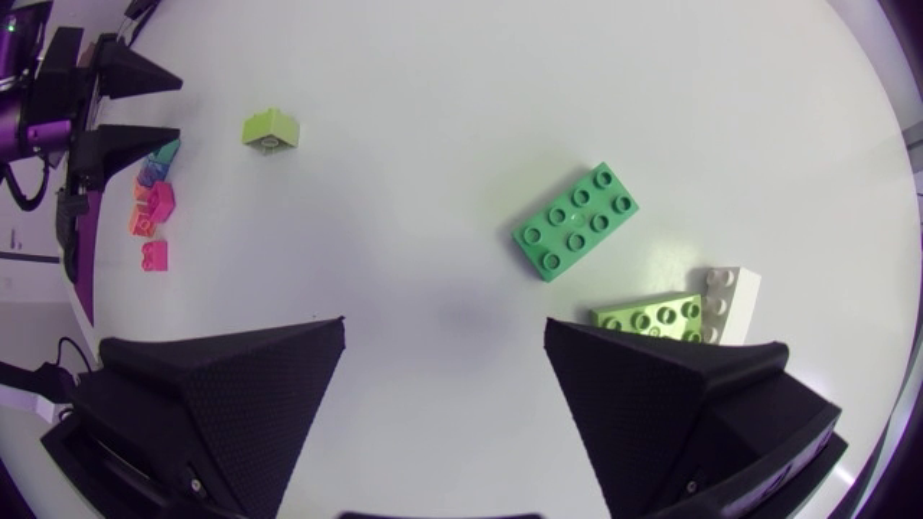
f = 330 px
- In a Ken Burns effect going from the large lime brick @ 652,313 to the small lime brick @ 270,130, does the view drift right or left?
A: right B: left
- B
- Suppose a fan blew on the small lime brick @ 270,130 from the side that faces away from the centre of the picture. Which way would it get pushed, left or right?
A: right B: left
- A
